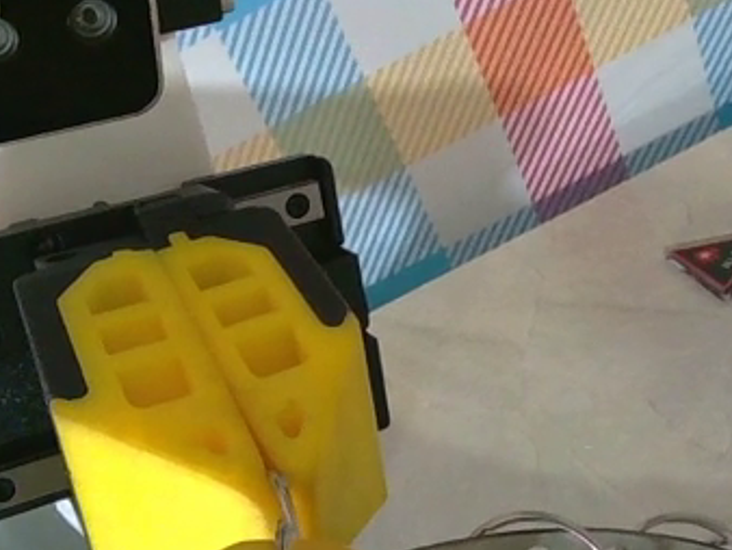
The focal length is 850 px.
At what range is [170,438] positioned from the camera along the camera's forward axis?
4.57 inches

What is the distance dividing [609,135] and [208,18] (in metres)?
0.643

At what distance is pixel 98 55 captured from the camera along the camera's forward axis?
16.0 cm

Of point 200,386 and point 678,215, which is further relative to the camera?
point 678,215

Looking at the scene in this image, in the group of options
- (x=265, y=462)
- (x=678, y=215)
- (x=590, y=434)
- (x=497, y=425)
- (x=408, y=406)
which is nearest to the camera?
(x=265, y=462)

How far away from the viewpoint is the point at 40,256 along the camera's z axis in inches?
6.47

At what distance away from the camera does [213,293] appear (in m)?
0.144

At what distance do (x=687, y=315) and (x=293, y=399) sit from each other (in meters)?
0.484

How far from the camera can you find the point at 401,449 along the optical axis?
1.852 ft

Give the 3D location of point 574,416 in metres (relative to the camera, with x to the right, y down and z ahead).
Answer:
(0.124, 0.085, 0.528)

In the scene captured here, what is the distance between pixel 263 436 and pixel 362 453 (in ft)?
0.058

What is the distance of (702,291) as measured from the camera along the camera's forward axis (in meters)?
0.572

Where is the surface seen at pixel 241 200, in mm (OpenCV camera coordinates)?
(-28, -17, 190)

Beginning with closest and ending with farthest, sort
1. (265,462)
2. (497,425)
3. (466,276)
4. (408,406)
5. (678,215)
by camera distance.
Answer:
(265,462), (497,425), (408,406), (678,215), (466,276)

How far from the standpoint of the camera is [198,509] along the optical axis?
4.46 inches

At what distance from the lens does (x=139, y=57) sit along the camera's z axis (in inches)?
6.47

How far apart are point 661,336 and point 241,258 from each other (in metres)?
0.454

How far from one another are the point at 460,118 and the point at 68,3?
58.7cm

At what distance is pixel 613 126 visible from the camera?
0.756m

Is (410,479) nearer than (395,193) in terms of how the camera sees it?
Yes

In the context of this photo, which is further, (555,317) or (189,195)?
(555,317)

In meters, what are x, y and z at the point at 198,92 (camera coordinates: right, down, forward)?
(-0.132, -0.143, 0.656)

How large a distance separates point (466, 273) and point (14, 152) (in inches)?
21.79
